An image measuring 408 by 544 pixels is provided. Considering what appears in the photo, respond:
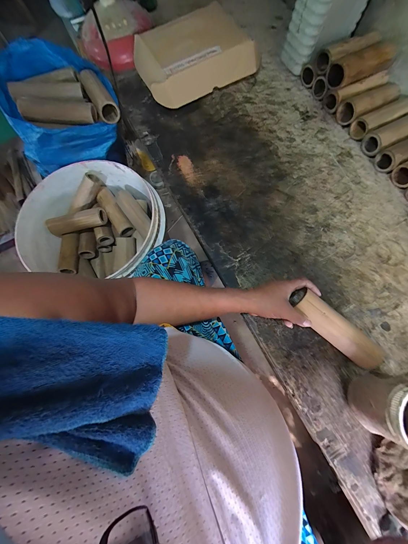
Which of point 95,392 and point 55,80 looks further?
point 55,80

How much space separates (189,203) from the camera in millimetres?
574

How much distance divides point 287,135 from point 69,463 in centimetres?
77.1

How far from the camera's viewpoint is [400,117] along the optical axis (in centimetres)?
59.1

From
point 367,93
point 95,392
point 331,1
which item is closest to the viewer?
point 95,392

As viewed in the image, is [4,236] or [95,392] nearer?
[95,392]

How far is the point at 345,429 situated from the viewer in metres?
0.426

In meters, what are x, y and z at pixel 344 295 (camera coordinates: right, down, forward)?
(0.308, 0.052, 0.499)

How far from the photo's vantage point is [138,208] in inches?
28.63

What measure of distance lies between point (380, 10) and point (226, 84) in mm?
427

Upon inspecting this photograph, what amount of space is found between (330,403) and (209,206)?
493mm

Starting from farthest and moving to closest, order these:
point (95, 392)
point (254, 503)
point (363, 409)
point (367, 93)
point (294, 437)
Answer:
point (294, 437) > point (367, 93) > point (363, 409) > point (254, 503) > point (95, 392)

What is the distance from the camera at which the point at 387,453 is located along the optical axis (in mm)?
407

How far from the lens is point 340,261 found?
1.718 feet

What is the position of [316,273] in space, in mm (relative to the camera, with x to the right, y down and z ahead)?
(254, 4, 515)

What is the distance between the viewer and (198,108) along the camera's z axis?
64.7cm

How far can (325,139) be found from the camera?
2.033 feet

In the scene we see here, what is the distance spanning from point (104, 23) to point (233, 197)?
63.9 cm

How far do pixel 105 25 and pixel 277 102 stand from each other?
0.544m

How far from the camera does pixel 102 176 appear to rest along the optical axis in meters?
0.705

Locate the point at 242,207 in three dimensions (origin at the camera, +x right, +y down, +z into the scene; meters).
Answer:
(0.095, -0.159, 0.565)

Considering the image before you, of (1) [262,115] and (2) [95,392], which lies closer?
(2) [95,392]

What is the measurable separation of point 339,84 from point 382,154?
210mm
